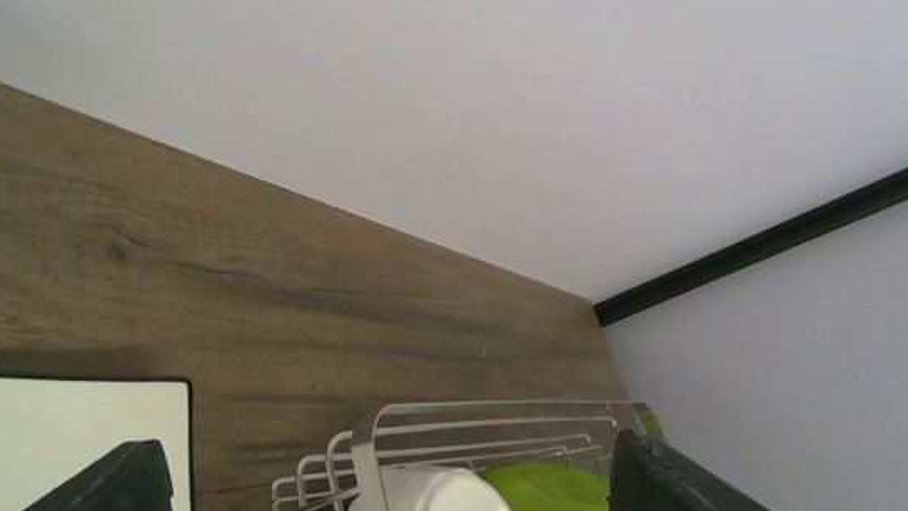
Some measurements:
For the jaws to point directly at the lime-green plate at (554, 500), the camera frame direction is down.
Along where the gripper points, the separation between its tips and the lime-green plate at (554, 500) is 10.3 inches.
